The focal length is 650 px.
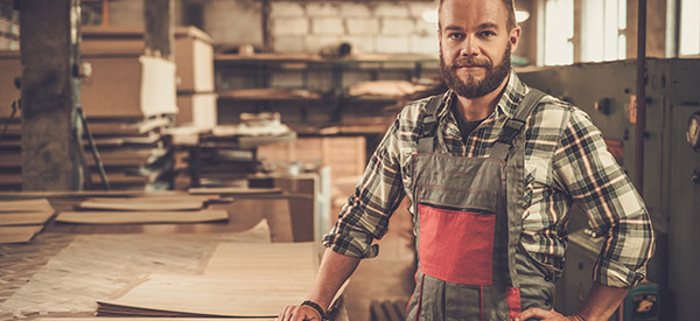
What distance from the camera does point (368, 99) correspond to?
29.8 feet

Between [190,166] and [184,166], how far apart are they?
416 mm

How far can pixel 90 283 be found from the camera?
1691mm

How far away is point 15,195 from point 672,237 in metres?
2.63

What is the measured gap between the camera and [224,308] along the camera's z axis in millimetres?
1453

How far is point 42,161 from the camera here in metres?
3.40

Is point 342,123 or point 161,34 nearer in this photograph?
point 161,34

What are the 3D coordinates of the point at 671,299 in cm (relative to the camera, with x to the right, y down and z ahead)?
(116, 50, 237)

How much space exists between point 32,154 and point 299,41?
6582 millimetres

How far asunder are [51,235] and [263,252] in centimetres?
78

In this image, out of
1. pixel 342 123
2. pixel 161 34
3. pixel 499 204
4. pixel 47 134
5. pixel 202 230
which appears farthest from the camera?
pixel 342 123

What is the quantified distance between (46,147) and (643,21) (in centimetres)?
286

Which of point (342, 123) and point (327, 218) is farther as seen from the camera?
point (342, 123)

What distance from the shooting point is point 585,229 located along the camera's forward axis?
2889 mm

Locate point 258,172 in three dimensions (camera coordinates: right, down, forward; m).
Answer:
(-0.73, 0.09, 5.18)

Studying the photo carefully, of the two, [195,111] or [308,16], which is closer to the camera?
[195,111]

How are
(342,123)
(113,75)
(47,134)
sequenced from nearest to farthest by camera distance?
(47,134)
(113,75)
(342,123)

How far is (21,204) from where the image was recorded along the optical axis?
2557mm

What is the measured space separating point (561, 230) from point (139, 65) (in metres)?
3.49

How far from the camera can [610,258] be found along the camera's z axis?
1255mm

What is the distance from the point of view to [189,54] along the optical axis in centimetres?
668

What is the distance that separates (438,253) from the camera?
133cm

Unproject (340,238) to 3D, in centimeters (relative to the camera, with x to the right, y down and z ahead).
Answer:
(-2, 17, 146)
